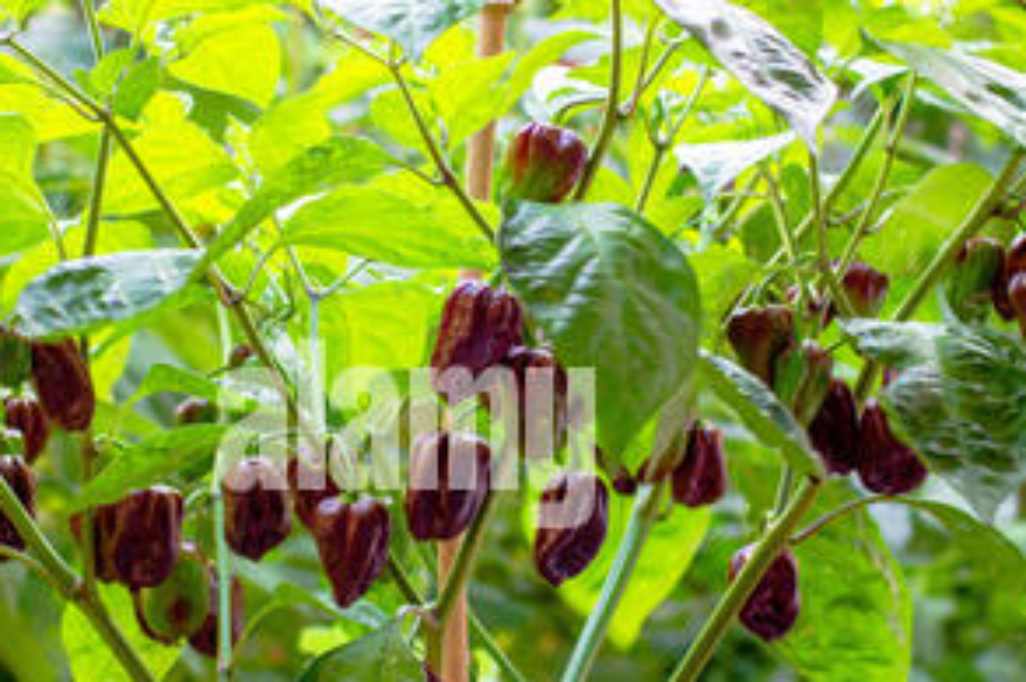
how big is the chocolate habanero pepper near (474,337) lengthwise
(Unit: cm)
About 4.4 centimetres
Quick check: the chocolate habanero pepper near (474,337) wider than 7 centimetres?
No
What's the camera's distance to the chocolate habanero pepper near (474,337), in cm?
About 91.9 centimetres
